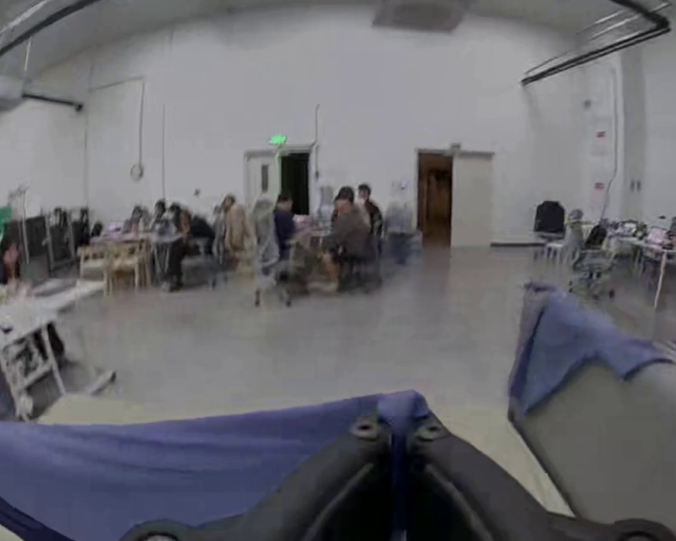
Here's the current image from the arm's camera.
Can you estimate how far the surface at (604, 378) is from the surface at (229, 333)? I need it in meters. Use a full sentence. The distance separating the surface at (229, 333) and the surface at (604, 378) is roughly 3.132 m.
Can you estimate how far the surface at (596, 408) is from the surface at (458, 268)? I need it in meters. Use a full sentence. The distance separating the surface at (458, 268) and the surface at (596, 408) is roughly 5.035 m.
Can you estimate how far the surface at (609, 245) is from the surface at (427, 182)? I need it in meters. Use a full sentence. The distance separating the surface at (427, 182) and the surface at (609, 245) is roughly 3.853 m.
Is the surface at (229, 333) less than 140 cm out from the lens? No
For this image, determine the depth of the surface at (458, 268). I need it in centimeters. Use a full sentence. The z-distance from the camera to the surface at (458, 268) is 540.8 cm.
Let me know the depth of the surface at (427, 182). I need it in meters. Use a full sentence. The estimated depth of the surface at (427, 182) from the camera is 6.743 m.
